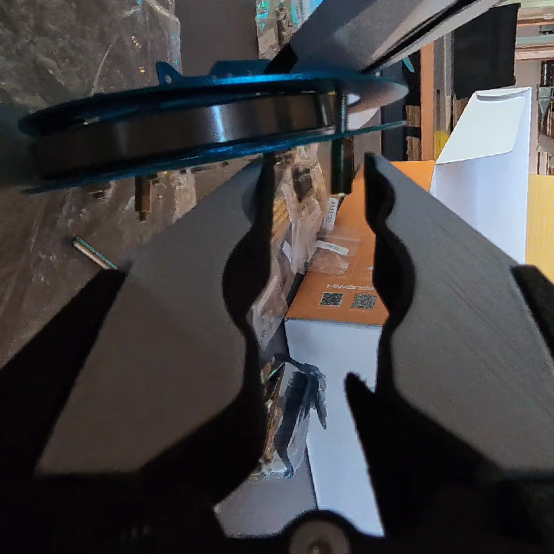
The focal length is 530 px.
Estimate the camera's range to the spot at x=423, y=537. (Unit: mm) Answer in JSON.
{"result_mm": 56}
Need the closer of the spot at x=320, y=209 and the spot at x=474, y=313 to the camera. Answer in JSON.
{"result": "spot at x=474, y=313"}
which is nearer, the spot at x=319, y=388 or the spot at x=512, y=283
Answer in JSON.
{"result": "spot at x=512, y=283"}
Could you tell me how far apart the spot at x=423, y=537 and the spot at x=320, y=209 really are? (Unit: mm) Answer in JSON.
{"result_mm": 395}
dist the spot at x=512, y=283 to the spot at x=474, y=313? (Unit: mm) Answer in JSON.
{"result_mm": 10}
